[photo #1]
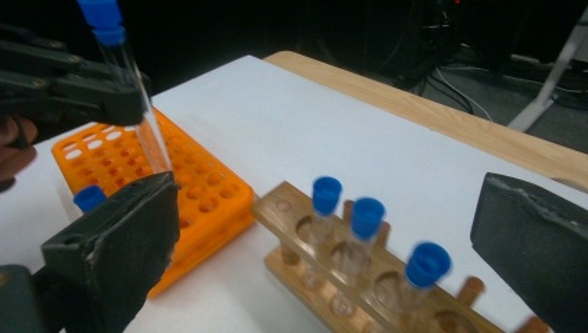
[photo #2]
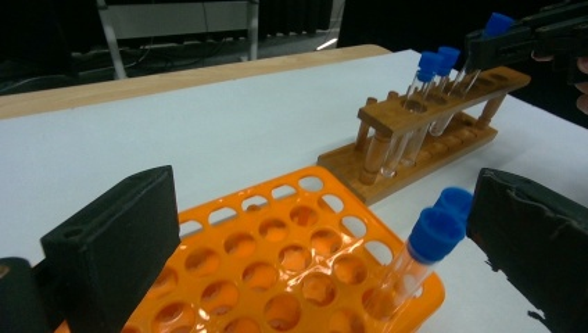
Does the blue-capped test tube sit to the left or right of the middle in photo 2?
right
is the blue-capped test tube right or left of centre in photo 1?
left
